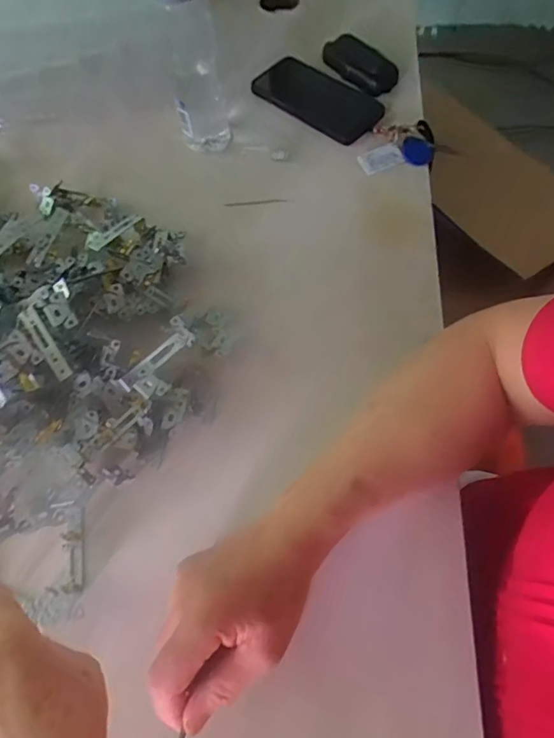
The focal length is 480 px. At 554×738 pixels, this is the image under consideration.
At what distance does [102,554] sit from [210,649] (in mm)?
147

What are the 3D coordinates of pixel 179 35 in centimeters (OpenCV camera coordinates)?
(-9.9, -33.7, 48.9)

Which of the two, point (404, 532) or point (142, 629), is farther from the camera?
point (404, 532)

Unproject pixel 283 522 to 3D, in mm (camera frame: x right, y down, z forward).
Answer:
(4, 108, 343)

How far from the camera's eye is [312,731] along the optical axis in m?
0.386

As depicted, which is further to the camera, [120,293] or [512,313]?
[120,293]

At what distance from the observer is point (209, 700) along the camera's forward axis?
300mm

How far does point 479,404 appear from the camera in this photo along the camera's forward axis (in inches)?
14.17

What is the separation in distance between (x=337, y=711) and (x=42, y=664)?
10.02 inches

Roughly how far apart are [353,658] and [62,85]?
693 mm

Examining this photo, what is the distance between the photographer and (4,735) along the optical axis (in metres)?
0.223

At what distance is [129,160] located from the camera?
21.55 inches

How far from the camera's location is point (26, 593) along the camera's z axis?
383mm

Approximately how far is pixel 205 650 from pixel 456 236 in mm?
834

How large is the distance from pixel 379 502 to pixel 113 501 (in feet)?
0.737

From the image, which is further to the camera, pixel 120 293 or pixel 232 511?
pixel 120 293

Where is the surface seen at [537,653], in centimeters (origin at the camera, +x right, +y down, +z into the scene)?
(13.2, 14.5, 24.6)

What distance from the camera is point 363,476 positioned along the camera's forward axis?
35.3 cm

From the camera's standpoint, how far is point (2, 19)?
551 mm

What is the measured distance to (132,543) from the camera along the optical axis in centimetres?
40.7

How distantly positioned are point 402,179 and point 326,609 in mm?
463

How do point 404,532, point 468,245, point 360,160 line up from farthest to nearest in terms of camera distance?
point 468,245 > point 360,160 > point 404,532

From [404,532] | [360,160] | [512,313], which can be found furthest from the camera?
[360,160]
